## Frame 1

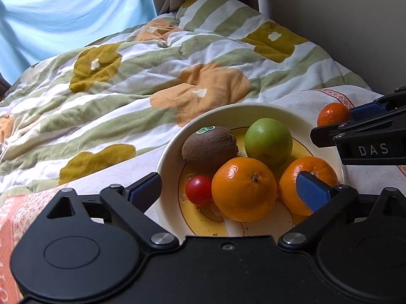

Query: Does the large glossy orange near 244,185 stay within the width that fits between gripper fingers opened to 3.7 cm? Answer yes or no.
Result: no
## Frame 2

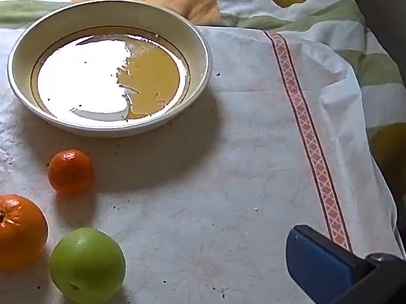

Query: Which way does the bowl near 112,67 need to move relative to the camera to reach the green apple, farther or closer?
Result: closer
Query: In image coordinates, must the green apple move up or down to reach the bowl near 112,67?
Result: up
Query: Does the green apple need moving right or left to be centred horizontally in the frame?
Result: right
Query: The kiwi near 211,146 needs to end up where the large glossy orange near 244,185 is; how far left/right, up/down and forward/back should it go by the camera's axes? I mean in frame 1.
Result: 3 cm right, 3 cm down, 5 cm back
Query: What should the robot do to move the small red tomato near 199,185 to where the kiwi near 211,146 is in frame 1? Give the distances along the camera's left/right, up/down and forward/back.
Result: 1 cm right, 4 cm up, 2 cm forward
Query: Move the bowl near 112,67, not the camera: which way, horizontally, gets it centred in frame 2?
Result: right
